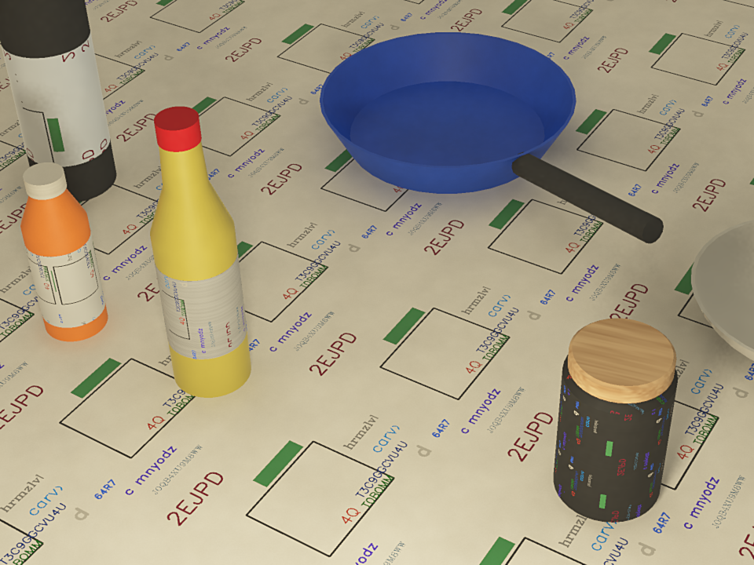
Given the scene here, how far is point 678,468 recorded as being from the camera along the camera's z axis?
94.5cm

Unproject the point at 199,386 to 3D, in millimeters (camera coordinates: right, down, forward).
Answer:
(-133, 78, 1006)

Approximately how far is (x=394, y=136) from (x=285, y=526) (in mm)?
480

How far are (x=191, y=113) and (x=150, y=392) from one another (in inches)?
9.42

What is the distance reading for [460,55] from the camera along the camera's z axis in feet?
4.410

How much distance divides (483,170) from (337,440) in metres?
0.315

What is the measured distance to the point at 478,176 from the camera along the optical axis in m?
1.181

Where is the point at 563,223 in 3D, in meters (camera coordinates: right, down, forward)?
(0.163, -0.052, 1.169)

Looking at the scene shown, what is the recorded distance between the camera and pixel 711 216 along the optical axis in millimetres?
1171

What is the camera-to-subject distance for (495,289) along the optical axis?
1102 mm

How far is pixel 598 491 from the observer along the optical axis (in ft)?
2.902

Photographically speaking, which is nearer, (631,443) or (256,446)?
(631,443)

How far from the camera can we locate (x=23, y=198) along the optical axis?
3.998ft

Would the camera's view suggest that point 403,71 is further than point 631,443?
Yes

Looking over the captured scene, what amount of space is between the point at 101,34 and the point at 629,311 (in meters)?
0.693

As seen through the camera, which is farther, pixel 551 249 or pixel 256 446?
pixel 551 249

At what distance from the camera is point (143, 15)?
1.482m
